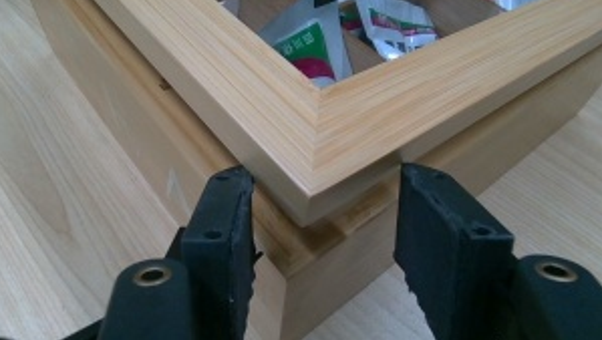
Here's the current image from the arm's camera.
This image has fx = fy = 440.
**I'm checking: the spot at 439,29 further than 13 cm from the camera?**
yes

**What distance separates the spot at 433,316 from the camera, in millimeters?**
approx. 84 mm

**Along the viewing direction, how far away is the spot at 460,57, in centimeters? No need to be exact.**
approx. 13 cm

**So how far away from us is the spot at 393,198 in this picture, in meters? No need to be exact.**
approx. 0.11 m

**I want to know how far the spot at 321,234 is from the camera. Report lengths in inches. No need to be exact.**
approx. 4 in

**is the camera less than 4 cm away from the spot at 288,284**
no

